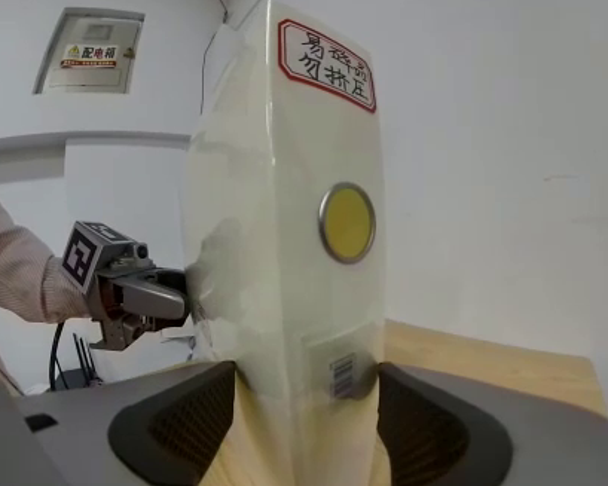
What distance separates pixel (156, 360) from the camera? Round it. Don't use digits.
Thirty-five inches
From the camera's point of view, is pixel (144, 241) or pixel (424, 116) farther away?
Pixel (144, 241)
Is the gap between the camera and pixel (149, 131) smaller than 68 inches? Return a boolean.
True
farther from camera: pixel (133, 137) or pixel (116, 256)?
Pixel (133, 137)
